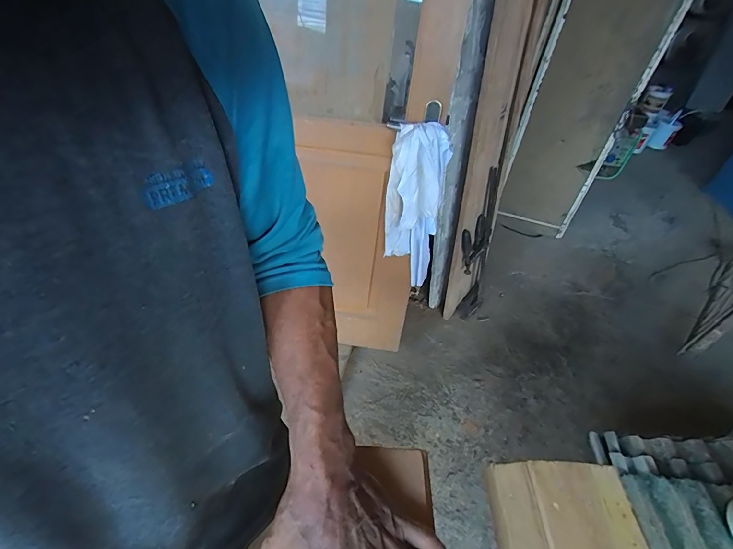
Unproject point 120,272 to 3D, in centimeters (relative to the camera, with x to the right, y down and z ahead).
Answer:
(-12.4, -0.1, 17.8)

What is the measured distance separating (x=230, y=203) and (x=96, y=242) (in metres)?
0.08

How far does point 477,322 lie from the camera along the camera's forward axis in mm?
1719

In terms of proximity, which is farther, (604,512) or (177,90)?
(604,512)

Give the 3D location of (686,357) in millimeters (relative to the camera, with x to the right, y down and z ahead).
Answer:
(1452, 378, 1609)

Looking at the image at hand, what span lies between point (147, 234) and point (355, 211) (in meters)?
0.99

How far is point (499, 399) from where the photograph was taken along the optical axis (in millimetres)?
1409

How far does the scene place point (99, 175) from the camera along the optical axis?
6.19 inches

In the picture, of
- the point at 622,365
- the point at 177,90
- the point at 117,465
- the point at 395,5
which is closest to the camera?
the point at 177,90

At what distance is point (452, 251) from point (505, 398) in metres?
0.62

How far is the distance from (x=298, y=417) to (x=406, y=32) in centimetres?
92.8

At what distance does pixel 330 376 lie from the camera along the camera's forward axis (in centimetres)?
33.2

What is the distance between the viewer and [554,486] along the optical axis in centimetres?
35.6

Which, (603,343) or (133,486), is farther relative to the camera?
(603,343)

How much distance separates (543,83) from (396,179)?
1.05 m

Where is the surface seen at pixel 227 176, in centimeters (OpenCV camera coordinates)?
(-8.3, -5.9, 21.2)

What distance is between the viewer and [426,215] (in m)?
1.06

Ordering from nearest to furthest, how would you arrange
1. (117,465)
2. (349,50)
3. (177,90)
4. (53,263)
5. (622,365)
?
(53,263) < (177,90) < (117,465) < (349,50) < (622,365)

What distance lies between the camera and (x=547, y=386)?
145.5cm

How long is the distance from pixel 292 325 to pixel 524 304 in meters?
1.75

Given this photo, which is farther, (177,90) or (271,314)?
(271,314)

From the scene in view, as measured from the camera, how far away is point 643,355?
5.347 feet

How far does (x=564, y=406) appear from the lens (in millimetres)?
1397
